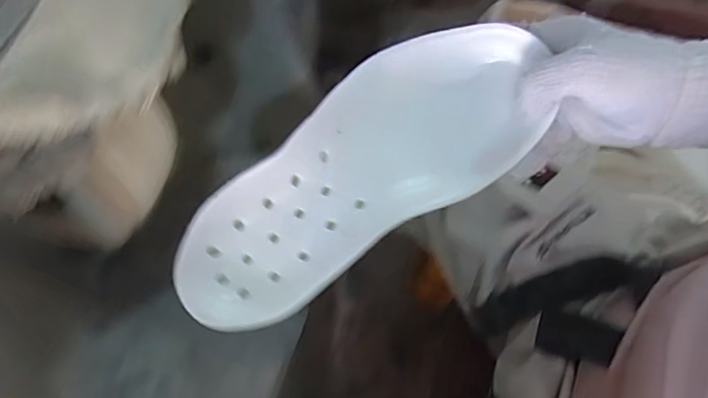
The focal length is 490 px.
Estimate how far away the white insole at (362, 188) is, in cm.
34.5
